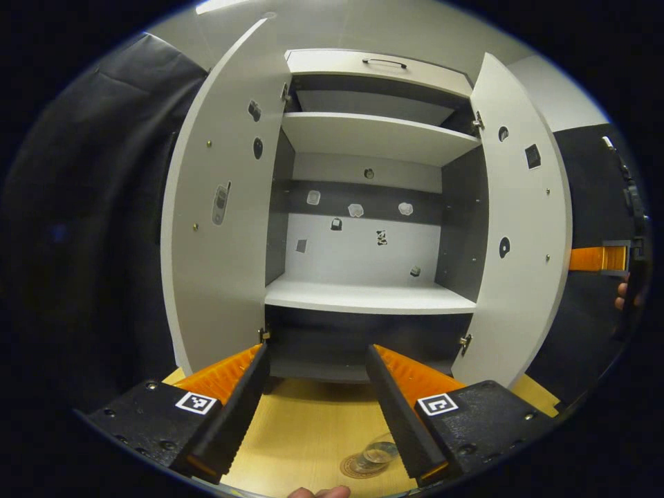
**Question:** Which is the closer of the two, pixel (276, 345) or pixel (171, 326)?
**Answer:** Pixel (171, 326).

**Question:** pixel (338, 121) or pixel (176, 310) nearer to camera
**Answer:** Pixel (176, 310).

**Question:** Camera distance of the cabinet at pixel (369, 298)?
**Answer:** 46.4 centimeters.

